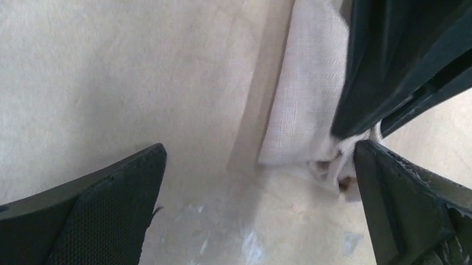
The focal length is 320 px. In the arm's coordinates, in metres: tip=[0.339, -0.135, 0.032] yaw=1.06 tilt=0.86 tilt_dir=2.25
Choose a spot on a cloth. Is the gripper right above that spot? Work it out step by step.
Cloth: at (300, 143)
Going straight down, the gripper lands at: (247, 139)
Offset right in the picture ≈ 0.023 m
Offset up in the picture ≈ 0.000 m
Picture right, in the arm's axes = (cos(yaw), sin(yaw)) = (cos(1.06), sin(1.06)) = (0.489, 0.872)
Picture up, in the arm's axes = (-sin(yaw), cos(yaw)) = (-0.872, 0.489)
Move = offset right × picture right + offset up × picture up = 0.023 × (0.489, 0.872) + 0.000 × (-0.872, 0.489) = (0.011, 0.020) m
New position = tip + move = (0.339, -0.135) + (0.011, 0.020) = (0.350, -0.115) m
Distance to move = √(0.011² + 0.020²) = 0.023 m
Lined up (within 0.02 m)? 0.023 ≥ 0.02, so no
